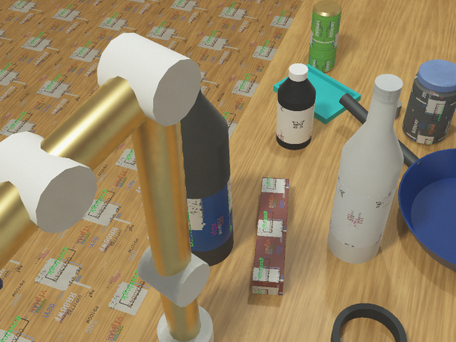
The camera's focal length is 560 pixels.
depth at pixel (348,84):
1.082 meters.
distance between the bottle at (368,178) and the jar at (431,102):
0.296 meters.
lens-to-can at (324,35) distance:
1.042 meters.
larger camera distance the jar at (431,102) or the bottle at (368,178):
The jar.
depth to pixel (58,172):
0.379 meters.
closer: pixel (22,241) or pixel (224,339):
Pixel (22,241).
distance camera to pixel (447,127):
0.941 meters.
